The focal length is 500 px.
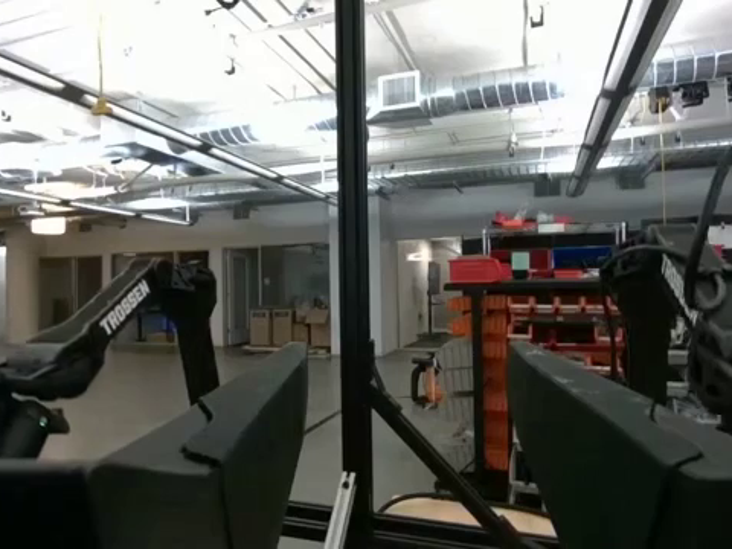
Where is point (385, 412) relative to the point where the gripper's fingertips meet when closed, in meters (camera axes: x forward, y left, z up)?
(0.563, -0.017, -0.169)

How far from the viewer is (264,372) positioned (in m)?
0.086

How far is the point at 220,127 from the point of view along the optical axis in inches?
157.51

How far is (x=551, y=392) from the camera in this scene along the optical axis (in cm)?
8.5

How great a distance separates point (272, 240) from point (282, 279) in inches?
18.47

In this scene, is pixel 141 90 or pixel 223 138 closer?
pixel 141 90

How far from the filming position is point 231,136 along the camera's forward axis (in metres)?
4.070

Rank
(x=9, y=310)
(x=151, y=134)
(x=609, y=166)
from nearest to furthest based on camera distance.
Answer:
1. (x=151, y=134)
2. (x=609, y=166)
3. (x=9, y=310)

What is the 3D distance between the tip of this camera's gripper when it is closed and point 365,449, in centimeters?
61.7

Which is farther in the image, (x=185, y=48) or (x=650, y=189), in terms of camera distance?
(x=650, y=189)

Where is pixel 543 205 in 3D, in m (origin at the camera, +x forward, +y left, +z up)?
(5.221, -1.866, 0.730)

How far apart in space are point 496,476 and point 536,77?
2.671 meters

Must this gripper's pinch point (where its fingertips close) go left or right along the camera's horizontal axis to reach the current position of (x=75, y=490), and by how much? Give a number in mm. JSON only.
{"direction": "left", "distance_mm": 29}

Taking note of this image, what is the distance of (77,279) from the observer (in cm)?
551.7

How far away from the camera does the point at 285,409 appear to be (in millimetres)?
85

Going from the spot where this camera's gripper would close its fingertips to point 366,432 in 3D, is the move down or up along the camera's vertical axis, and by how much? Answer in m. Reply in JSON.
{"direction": "down", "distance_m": 0.200}

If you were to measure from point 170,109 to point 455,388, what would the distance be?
3159 mm

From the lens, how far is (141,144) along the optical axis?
4253 millimetres

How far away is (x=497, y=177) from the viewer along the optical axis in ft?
16.359

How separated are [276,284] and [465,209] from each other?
2.262 m

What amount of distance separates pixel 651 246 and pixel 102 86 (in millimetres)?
3919

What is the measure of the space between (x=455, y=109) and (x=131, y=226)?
394.2cm

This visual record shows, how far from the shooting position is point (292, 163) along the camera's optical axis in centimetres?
494.3

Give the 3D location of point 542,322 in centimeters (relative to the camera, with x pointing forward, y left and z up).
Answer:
(205.2, -72.8, -19.9)

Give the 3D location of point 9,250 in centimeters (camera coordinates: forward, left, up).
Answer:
(546.5, 403.1, 26.8)

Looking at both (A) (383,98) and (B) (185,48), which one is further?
(A) (383,98)

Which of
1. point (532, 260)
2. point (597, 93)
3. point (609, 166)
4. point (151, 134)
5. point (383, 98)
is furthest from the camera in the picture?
point (609, 166)
